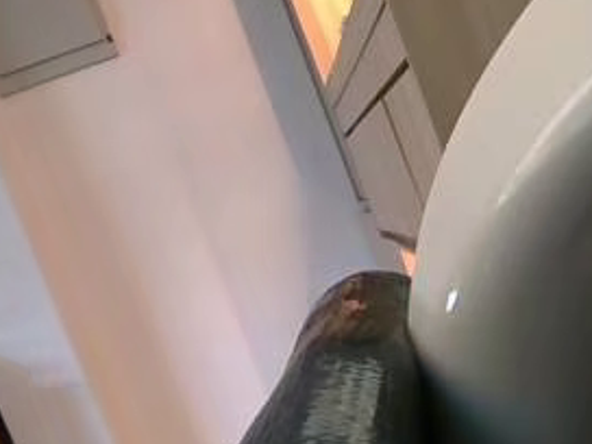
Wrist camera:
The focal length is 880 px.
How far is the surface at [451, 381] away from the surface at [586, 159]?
2.1 centimetres
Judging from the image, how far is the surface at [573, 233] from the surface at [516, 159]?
0.7 centimetres
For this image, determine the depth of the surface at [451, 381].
7.0 centimetres
